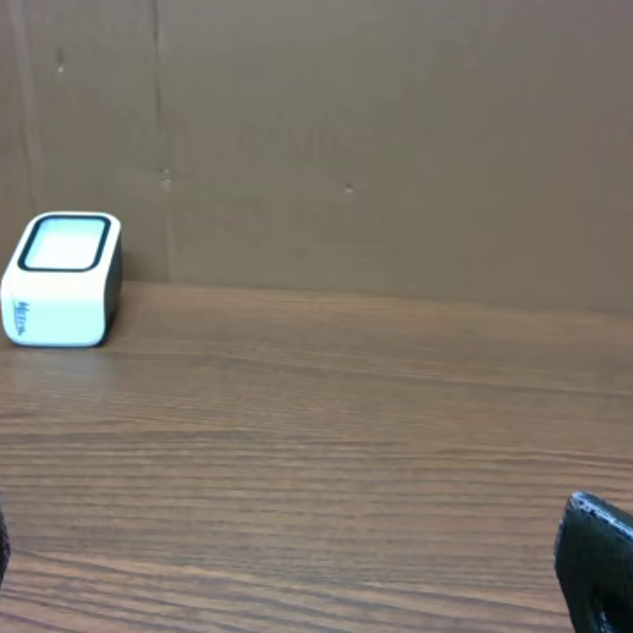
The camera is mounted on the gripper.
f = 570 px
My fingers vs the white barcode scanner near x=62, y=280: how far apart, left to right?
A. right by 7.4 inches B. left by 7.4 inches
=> B
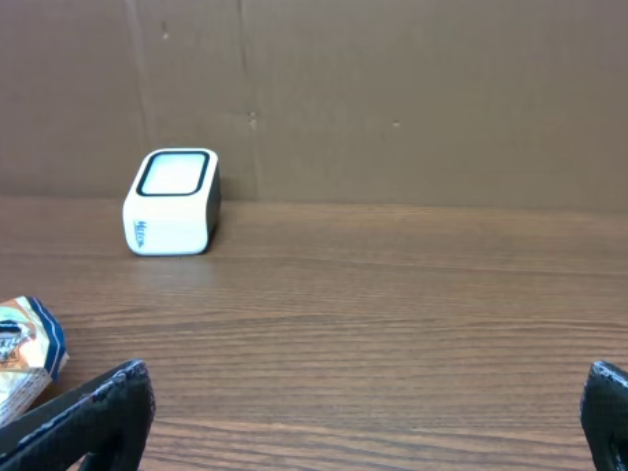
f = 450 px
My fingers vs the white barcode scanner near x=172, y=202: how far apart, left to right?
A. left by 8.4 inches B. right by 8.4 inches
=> A
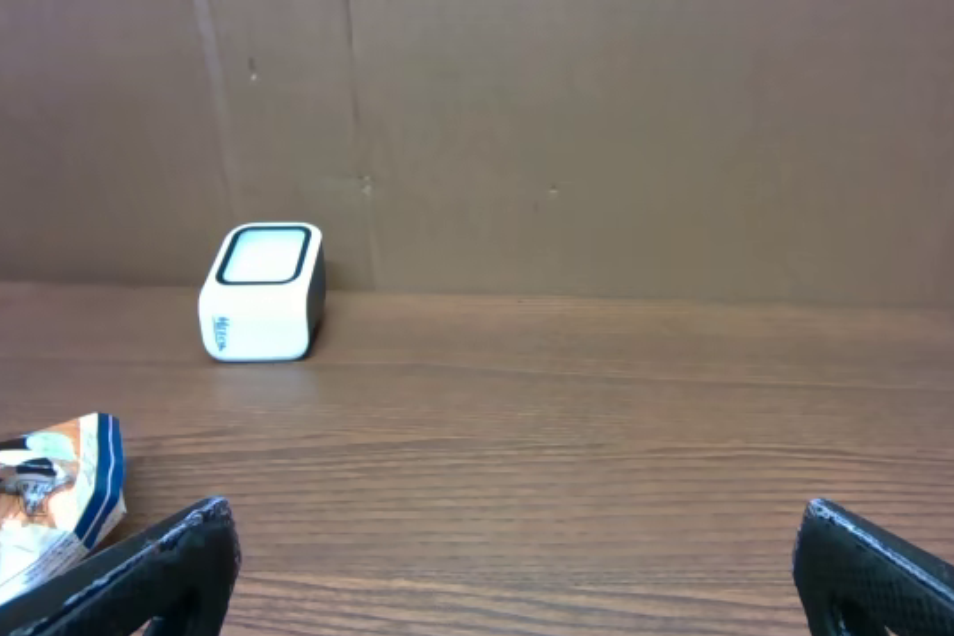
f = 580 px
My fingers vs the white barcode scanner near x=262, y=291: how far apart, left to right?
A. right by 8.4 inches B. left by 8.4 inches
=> B
